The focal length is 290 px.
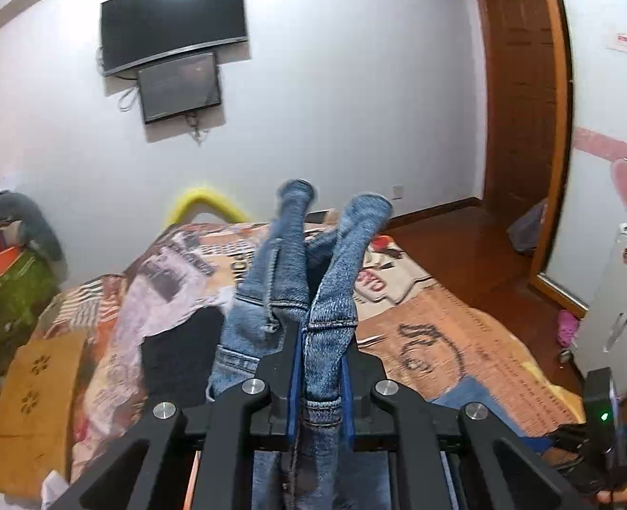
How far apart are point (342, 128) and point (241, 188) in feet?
2.094

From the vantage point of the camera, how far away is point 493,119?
168.6 centimetres

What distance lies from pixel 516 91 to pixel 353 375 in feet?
7.289

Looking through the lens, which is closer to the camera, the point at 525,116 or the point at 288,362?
the point at 288,362

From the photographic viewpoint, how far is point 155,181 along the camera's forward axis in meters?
1.261

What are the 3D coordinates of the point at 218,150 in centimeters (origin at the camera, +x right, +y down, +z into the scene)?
(-46.8, -51.1, 131.7)

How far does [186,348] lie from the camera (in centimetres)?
52.9

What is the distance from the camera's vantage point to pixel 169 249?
797 millimetres

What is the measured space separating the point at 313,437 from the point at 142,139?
57.74 inches

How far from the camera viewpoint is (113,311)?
0.855 m

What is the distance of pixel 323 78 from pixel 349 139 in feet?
1.239

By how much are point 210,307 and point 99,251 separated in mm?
1166

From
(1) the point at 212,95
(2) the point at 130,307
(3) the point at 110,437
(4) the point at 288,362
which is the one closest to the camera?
(4) the point at 288,362

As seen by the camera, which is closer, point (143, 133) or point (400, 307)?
point (400, 307)

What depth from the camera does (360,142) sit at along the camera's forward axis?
5.120 feet

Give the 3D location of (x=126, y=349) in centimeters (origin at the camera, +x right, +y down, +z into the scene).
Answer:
(-45.2, 22.7, 57.3)

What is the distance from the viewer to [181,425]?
0.063 metres

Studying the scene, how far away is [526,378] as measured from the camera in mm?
366

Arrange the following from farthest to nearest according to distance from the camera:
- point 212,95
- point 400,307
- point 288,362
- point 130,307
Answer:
point 212,95 > point 130,307 > point 400,307 > point 288,362

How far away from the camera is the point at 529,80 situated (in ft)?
4.129

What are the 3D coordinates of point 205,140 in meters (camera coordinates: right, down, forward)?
(-0.524, -0.552, 1.270)

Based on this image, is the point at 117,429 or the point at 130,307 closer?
the point at 117,429

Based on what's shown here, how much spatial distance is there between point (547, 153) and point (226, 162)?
77.61 inches
